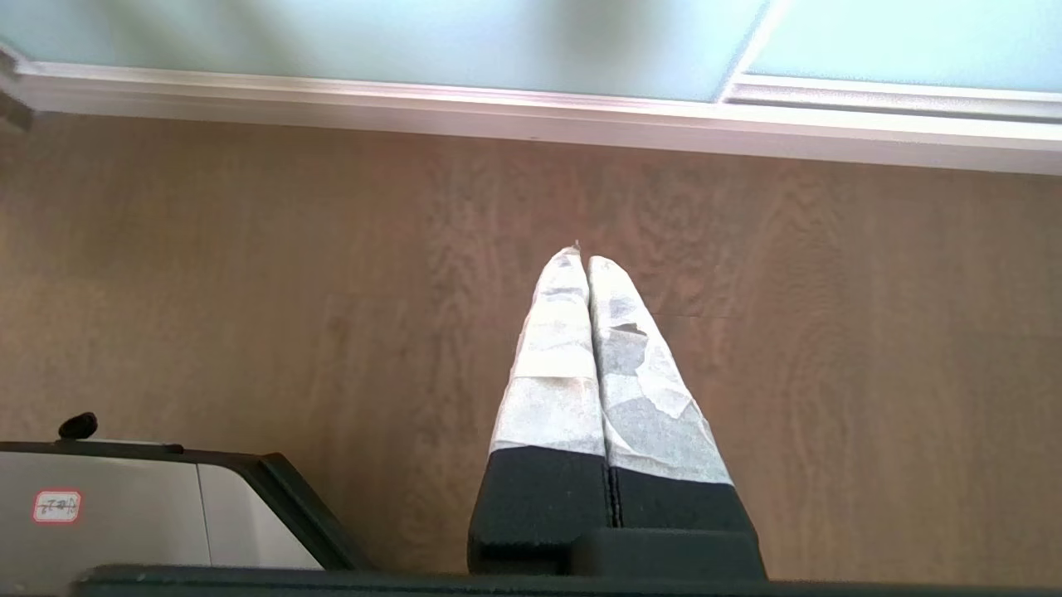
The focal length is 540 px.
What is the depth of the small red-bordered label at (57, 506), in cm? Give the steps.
Real size ≈ 3.1 cm
Edges: (34, 506), (80, 506)
Size in pixels = 80 - 34 = 46 px
Distance from the camera = focal length · real size / size in pixels = 540 · 3.1 / 46 = 36.4 cm
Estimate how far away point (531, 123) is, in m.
0.693
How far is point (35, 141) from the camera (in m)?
0.714
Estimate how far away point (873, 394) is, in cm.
65.9
